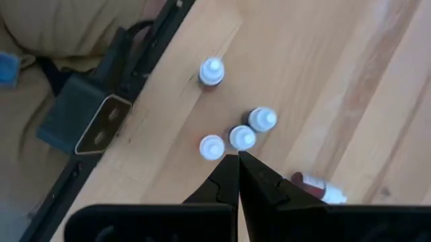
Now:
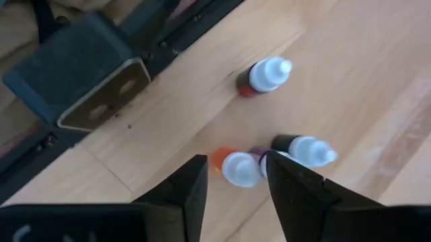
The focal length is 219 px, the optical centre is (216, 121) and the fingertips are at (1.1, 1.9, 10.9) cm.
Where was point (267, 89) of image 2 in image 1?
[215, 82]
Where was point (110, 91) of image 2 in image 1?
[101, 121]
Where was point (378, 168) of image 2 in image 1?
[344, 112]
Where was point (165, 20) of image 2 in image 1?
[126, 58]
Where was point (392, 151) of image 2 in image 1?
[353, 94]
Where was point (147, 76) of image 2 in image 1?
[126, 102]
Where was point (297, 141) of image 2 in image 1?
[251, 114]
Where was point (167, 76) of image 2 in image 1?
[144, 96]
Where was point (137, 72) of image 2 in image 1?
[115, 103]
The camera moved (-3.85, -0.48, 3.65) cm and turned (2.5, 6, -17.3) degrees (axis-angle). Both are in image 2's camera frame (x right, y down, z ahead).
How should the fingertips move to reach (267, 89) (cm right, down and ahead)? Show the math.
Same point in image 1: (215, 82)
Lens distortion: small
With the camera's turn undone = (215, 82) rotated by (-2.5, -6, 17.3) degrees = (203, 90)
Disparity in x = 203 - 267 = -64 px
Pixels from centre = 203 - 216 = -13 px
Depth = (focal length * move right - pixels from centre * move ahead) / disparity = (219 * (-3.85) - (-13) * 3.65) / (-64) = (-843.15 - (-47.45)) / (-64) = -795.7 / (-64) = 12.4 cm
Right of the camera = (x - centre x) * depth / focal length = (267 - 216) * 12.4 / 219 = 2.9 cm
Down from the camera = (y - centre y) * depth / focal length = (89 - 121) * 12.4 / 219 = -1.8 cm
Offset = (right, down, depth) - fingertips = (2.9, -1.8, 12.4) - (1.1, 1.9, 10.9) = (1.8, -3.7, 1.5) cm
Would the fingertips close on that exact spot? no
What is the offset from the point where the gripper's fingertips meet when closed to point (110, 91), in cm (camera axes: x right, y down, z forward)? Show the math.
Same point in image 1: (101, 121)
Lens distortion: small
With the camera's turn undone = (101, 121) rotated by (-2.5, -6, 17.3) degrees = (75, 91)
Disparity in x = 75 - 110 = -35 px
Pixels from centre = 75 - 216 = -141 px
Depth = (focal length * move right - pixels from centre * move ahead) / disparity = (219 * (-3.85) - (-141) * 3.65) / (-35) = (-843.15 - (-514.65)) / (-35) = -328.5 / (-35) = 9.4 cm
Right of the camera = (x - centre x) * depth / focal length = (110 - 216) * 9.4 / 219 = -4.5 cm
Down from the camera = (y - centre y) * depth / focal length = (91 - 121) * 9.4 / 219 = -1.3 cm
Offset = (right, down, depth) - fingertips = (-4.5, -1.3, 9.4) - (1.1, 1.9, 10.9) = (-5.6, -3.2, -1.5) cm
Would the fingertips close on that exact spot? no
